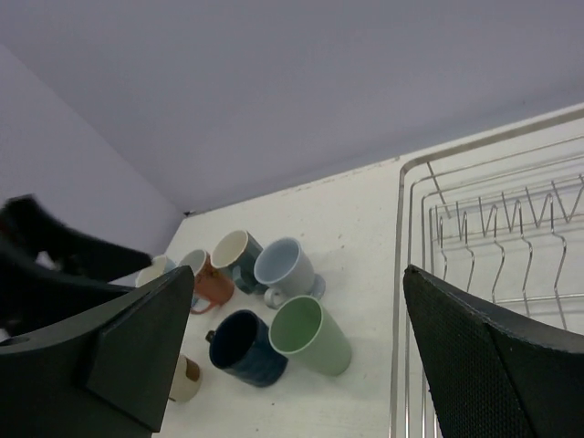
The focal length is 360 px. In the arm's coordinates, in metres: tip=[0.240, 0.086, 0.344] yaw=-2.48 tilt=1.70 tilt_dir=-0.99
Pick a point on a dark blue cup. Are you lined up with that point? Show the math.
Dark blue cup: pixel (232, 353)
Spot straight below the gripper: below the picture
Gap right in the picture: about -0.287 m
Gap up in the picture: about 0.173 m
Picture right, in the arm's axes = (cos(yaw), sin(yaw)) = (cos(-2.48), sin(-2.48)) = (-0.789, -0.614)
Picture up, in the arm's axes = (-sin(yaw), cos(yaw)) = (0.614, -0.789)
Move = gap right * picture right + gap up * picture up = -0.287 * (-0.789, -0.614) + 0.173 * (0.614, -0.789) = (0.333, 0.040) m
Target = tip + move = (0.240, 0.086) + (0.333, 0.040) = (0.573, 0.126) m
Distance to move = sqrt(0.333^2 + 0.040^2) = 0.335 m
Lined up (within 0.02 m)? 0.335 >= 0.02, so no
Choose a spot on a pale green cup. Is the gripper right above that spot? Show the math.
Pale green cup: pixel (301, 319)
Spot straight below the gripper: below the picture
Gap right in the picture: about -0.157 m
Gap up in the picture: about 0.178 m
Picture right, in the arm's axes = (cos(yaw), sin(yaw)) = (cos(-2.48), sin(-2.48)) = (-0.789, -0.614)
Picture up, in the arm's axes = (-sin(yaw), cos(yaw)) = (0.614, -0.789)
Move = gap right * picture right + gap up * picture up = -0.157 * (-0.789, -0.614) + 0.178 * (0.614, -0.789) = (0.233, -0.044) m
Target = tip + move = (0.240, 0.086) + (0.233, -0.044) = (0.473, 0.042) m
Distance to move = sqrt(0.233^2 + (-0.044)^2) = 0.237 m
Lined up (within 0.02 m)? 0.237 >= 0.02, so no
